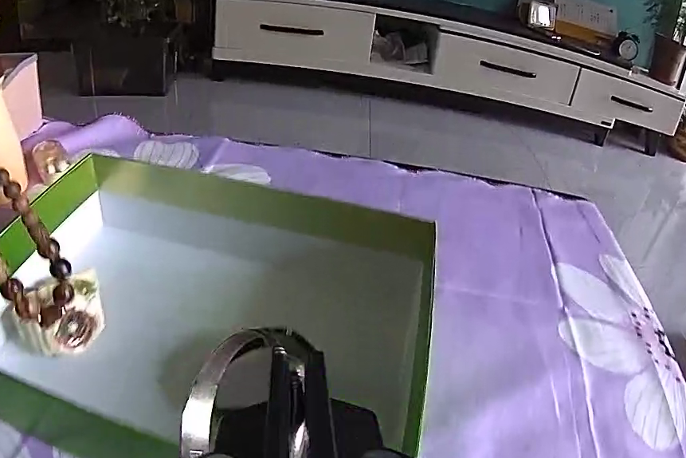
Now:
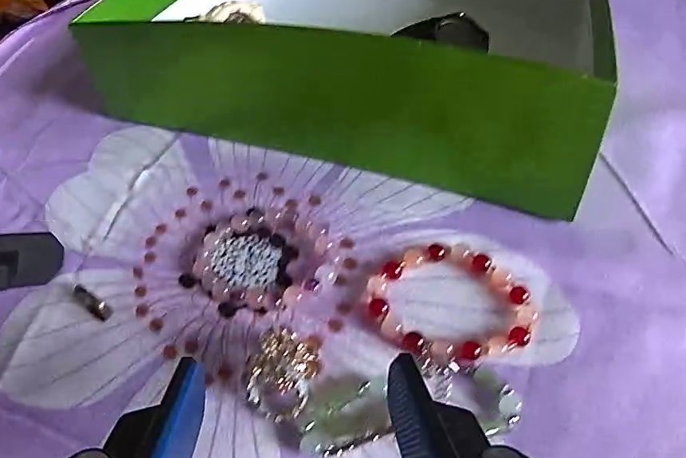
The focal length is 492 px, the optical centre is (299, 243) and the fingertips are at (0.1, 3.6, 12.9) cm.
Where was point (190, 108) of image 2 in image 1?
[30, 417]
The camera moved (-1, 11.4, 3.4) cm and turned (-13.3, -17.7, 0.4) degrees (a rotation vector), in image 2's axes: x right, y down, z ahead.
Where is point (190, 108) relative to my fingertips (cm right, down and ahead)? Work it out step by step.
Match in image 1: (30, 417)
Lens distortion: too large to triangulate
Depth by eye ≈ 25.0 cm
Right of the camera ≈ -5.8 cm
Down from the camera ≈ -7.1 cm
Offset = (right, down, depth) − fingertips = (-5.8, -7.1, 25.0) − (0.1, 3.6, 12.9) = (-5.9, -10.7, 12.1) cm
Between the fingers? no
